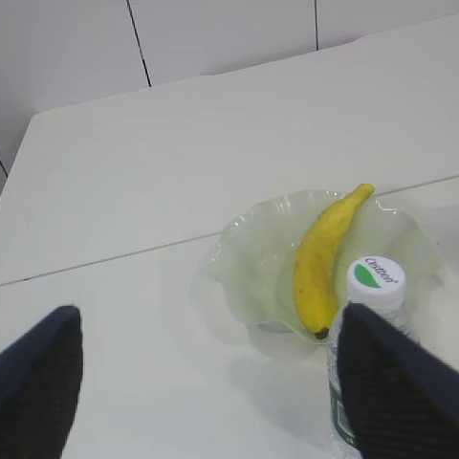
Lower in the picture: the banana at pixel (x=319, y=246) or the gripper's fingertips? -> The gripper's fingertips.
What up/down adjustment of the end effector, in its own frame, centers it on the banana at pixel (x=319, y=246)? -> 0.133 m down.
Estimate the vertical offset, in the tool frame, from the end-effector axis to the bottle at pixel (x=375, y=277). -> 0.057 m down.
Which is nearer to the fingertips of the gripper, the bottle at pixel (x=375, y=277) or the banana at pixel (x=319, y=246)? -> The bottle.
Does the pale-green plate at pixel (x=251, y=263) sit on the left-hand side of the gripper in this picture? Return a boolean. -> False
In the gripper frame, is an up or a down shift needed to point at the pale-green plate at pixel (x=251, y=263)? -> Down.
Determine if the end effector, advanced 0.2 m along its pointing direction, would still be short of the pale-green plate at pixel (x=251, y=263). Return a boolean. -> True
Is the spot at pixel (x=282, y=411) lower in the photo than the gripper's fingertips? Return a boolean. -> True.
